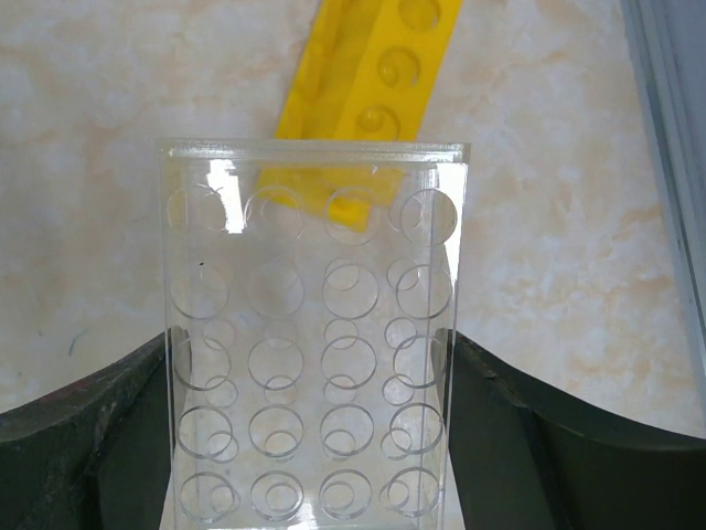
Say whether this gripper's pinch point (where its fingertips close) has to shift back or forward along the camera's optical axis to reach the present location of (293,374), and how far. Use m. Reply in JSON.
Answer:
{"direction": "back", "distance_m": 0.022}

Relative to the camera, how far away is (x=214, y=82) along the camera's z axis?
31.2 cm

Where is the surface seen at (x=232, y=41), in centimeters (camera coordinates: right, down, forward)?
(-8.1, -14.9, 31.4)

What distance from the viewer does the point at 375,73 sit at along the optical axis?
236mm

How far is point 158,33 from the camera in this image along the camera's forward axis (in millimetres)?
307

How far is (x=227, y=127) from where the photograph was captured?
31.2 centimetres

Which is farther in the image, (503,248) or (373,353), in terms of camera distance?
(503,248)

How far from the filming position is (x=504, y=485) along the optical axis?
0.303 feet

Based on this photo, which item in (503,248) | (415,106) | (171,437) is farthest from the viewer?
(503,248)

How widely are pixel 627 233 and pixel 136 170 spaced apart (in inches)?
13.59

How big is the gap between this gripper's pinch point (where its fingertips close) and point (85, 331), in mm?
218

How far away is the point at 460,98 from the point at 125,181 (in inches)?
9.20

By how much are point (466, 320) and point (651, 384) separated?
0.148 metres

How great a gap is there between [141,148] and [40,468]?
27.9 centimetres

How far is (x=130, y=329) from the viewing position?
11.80 inches

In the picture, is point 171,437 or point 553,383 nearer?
point 171,437

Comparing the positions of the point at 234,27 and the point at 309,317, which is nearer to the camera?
the point at 309,317

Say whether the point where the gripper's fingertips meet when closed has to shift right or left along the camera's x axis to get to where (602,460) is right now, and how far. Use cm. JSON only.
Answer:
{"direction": "right", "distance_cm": 4.3}

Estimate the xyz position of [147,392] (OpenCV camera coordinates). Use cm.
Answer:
(-4.5, 2.8, 10.2)

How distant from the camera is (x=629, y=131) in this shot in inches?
14.01

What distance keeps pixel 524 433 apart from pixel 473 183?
27.3 cm

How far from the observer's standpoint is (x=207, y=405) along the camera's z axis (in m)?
0.125

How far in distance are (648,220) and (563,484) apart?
13.64 inches

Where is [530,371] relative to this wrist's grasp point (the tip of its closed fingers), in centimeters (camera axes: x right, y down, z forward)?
(13.5, 5.3, 19.1)

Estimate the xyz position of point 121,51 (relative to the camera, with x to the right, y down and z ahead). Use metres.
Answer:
(-0.151, -0.140, 0.304)

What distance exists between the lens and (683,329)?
358 mm

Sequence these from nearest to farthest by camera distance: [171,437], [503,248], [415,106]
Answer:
1. [171,437]
2. [415,106]
3. [503,248]
